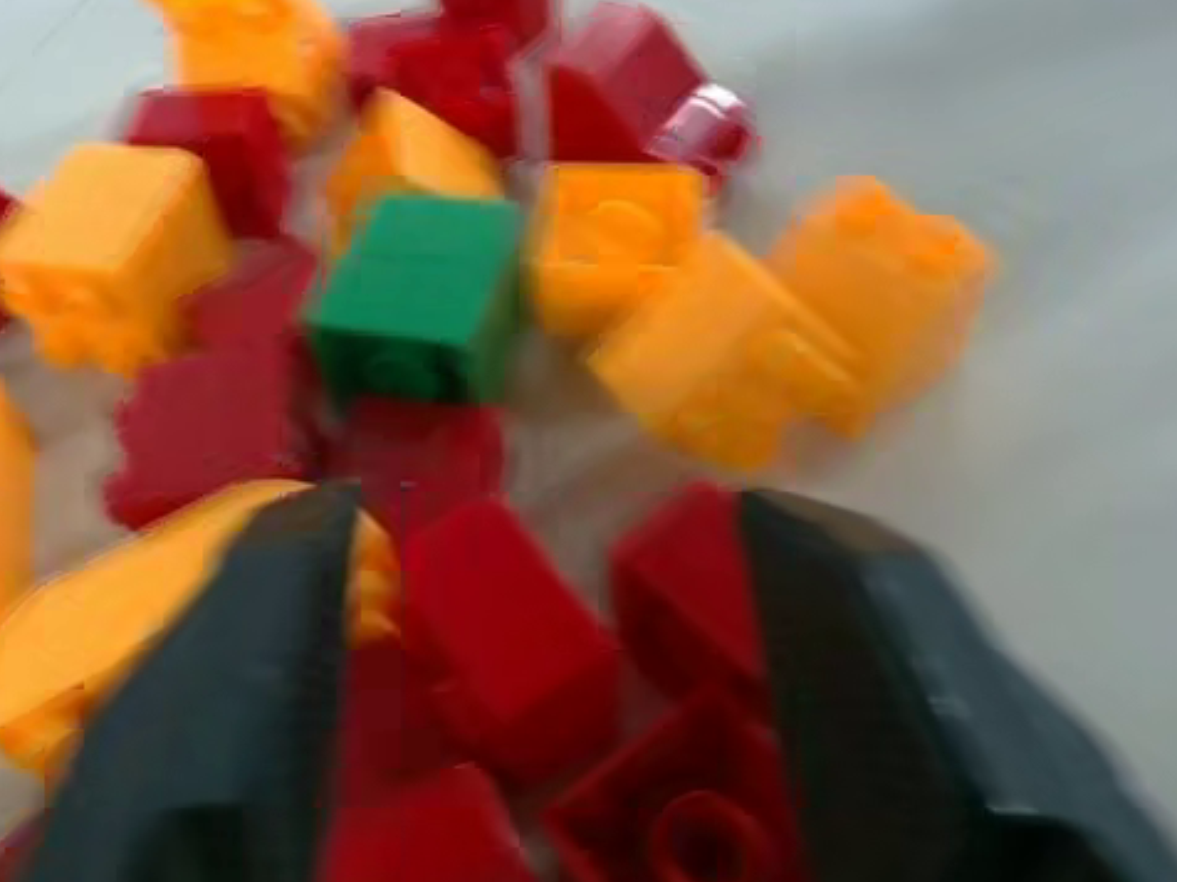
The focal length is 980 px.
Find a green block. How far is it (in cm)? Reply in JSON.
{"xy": [416, 310], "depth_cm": 16.0}
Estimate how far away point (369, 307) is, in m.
0.16
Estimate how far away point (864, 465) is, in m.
0.17
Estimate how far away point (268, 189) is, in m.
0.21
